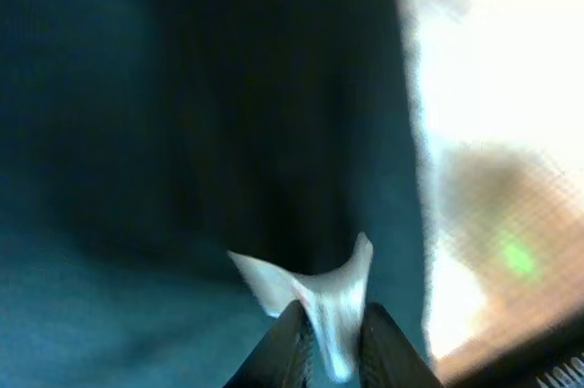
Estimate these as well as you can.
Is the gripper to the left of the dark fabric at pixel x=94, y=308 in the image? Return a boolean.
False
Tell me how far into the scene the dark fabric at pixel x=94, y=308 sits, measured from the camera. Answer in inches.
The dark fabric at pixel x=94, y=308 sits about 5.5 inches away.
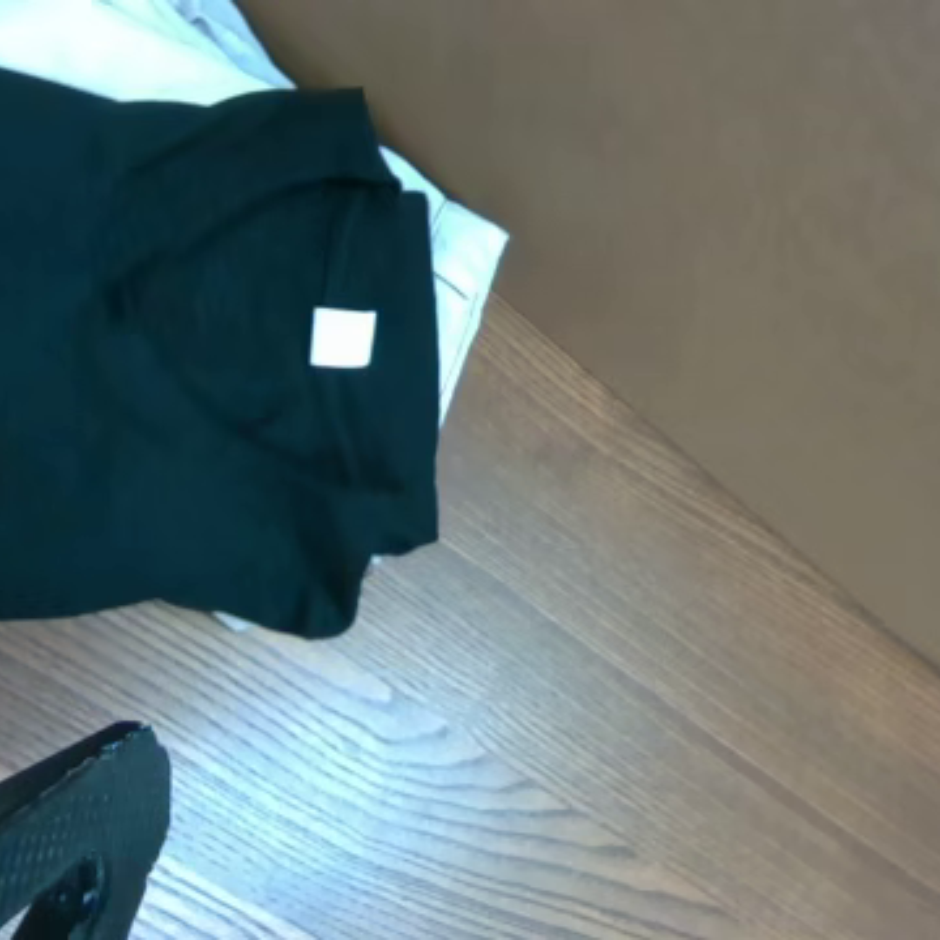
Is the gripper to the left of the black garment at pixel x=191, y=471 in the image? Return a boolean.
False
Tell me how far into the scene the black garment at pixel x=191, y=471 sits, measured from the camera. Answer in inches.
The black garment at pixel x=191, y=471 sits about 14.1 inches away.
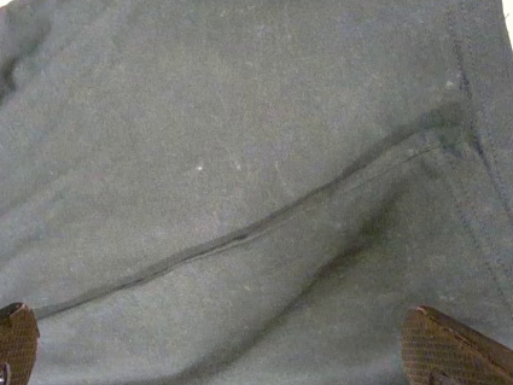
Is the gripper to the left of the garment at pixel x=199, y=158 in the image? Return a boolean.
False
Tell me how far into the scene the garment at pixel x=199, y=158 sits, measured from the camera. Answer in inches.
The garment at pixel x=199, y=158 sits about 9.5 inches away.
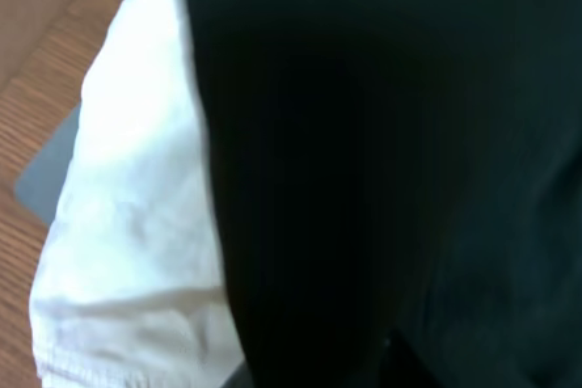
Is the gripper to the left of the cloth at pixel x=135, y=342 in the image? Return a boolean.
False
Tell me how far into the scene the cloth at pixel x=135, y=342 sits, measured from the camera. Answer in inches.
The cloth at pixel x=135, y=342 sits about 7.4 inches away.
